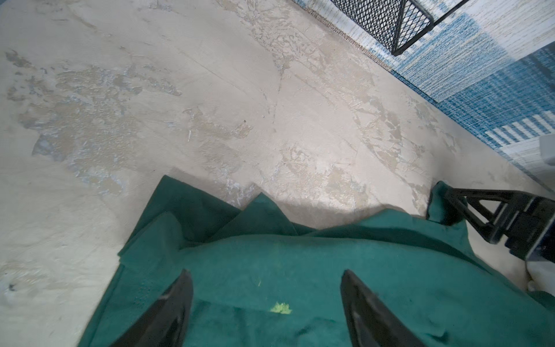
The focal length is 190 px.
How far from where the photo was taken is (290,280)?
0.180 metres

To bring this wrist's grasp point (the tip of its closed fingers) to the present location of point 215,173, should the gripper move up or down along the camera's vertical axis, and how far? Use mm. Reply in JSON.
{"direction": "up", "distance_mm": 46}

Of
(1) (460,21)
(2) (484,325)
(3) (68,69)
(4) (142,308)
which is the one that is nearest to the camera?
(4) (142,308)

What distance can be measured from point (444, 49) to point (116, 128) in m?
0.491

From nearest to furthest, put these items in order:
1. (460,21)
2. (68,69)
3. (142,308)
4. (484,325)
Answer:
(142,308)
(68,69)
(484,325)
(460,21)

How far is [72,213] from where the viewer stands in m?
0.155

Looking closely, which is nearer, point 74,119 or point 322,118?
point 74,119

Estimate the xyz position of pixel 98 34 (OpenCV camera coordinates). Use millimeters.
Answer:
(-168, -125, 193)

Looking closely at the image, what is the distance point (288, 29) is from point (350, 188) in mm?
235

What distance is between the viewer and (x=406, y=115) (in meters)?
0.343

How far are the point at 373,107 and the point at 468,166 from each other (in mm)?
243

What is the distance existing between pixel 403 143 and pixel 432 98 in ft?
0.586

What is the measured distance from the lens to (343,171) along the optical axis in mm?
262

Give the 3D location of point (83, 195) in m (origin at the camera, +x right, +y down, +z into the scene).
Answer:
(-0.150, 0.021, 0.160)

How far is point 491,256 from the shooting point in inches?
13.13

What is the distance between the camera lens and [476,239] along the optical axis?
32.9 cm

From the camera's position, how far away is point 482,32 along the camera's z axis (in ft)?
0.976

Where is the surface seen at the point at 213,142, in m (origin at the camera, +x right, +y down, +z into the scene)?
(-0.057, -0.025, 0.209)

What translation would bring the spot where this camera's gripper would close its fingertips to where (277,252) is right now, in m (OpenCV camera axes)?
(0.010, 0.020, 0.080)

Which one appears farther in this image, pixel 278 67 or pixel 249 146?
pixel 278 67

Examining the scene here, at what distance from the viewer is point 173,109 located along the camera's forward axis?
202 mm

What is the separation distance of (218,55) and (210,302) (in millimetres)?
246

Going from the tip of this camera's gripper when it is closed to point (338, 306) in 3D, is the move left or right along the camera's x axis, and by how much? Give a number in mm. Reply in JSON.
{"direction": "right", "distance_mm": 77}

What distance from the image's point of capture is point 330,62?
30.6cm

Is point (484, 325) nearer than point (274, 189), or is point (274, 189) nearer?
point (274, 189)

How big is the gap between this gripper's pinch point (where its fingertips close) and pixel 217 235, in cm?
10.1

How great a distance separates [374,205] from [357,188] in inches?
1.34
